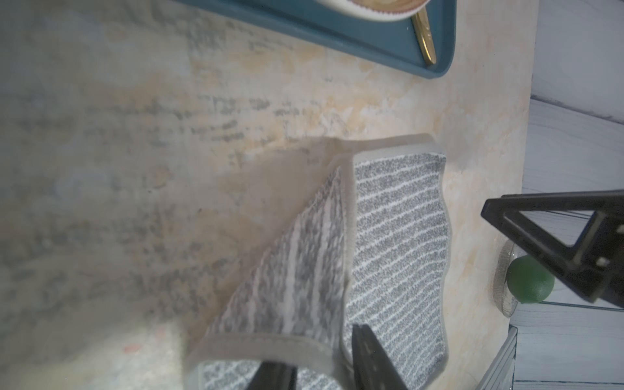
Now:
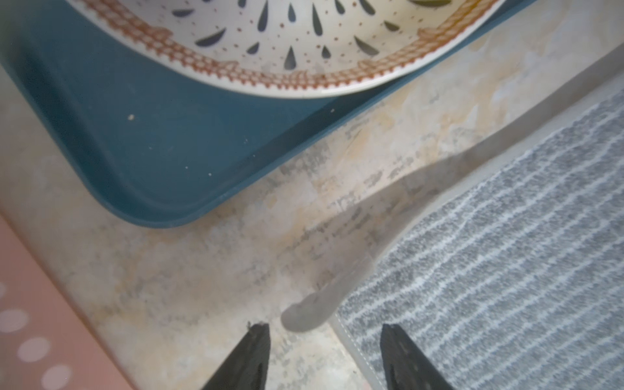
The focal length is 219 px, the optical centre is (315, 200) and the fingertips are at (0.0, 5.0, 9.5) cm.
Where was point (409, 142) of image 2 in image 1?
[300, 97]
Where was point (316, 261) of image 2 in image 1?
[155, 147]
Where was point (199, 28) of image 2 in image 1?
out of view
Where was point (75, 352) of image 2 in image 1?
out of view
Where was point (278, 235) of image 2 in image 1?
[106, 83]
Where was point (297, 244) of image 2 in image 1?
[134, 112]
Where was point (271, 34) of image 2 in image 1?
out of view
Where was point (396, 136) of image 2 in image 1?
[292, 82]
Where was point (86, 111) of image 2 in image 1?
out of view
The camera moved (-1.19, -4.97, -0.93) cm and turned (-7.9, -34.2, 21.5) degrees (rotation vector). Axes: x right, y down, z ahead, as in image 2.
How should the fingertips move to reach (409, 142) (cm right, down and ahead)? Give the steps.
Match in image 1: (300, 97)
Lens distortion: small
Corrected for the turn = (300, 97) rotated by (7.9, 34.2, -21.5) degrees = (390, 33)
Parallax in y = 33 − 142 = -109 px
Pixels from centre = 33 − 200 = -167 px
Depth = (focal length × move down − pixels from centre × move ahead) ÷ parallax = (219 × (-4.97) − (-167) × (-0.93)) ÷ (-109) = (-1088.43 − 155.31) ÷ (-109) = -1243.74 ÷ (-109) = 11.4 cm
Right of the camera ≈ 4.9 cm
Down from the camera ≈ -2.8 cm
From the fingertips = (right, down, depth) − fingertips = (4.9, -2.8, 11.4) − (0.0, 5.0, 9.5) = (4.9, -7.8, 1.9) cm
Between the fingers? no
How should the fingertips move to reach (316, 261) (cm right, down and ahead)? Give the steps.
Match in image 1: (155, 147)
Lens distortion: small
Corrected for the turn = (155, 147) rotated by (7.9, 34.2, -21.5) degrees = (292, 158)
Parallax in y = 158 − 261 = -103 px
Pixels from centre = 158 − 200 = -42 px
Depth = (focal length × move down − pixels from centre × move ahead) ÷ parallax = (219 × (-4.97) − (-42) × (-0.93)) ÷ (-103) = (-1088.43 − 39.06) ÷ (-103) = -1127.49 ÷ (-103) = 10.9 cm
Right of the camera ≈ 0.0 cm
Down from the camera ≈ 2.9 cm
From the fingertips = (right, down, depth) − fingertips = (0.0, 2.9, 10.9) − (0.0, 5.0, 9.5) = (0.0, -2.1, 1.4) cm
Between the fingers? no
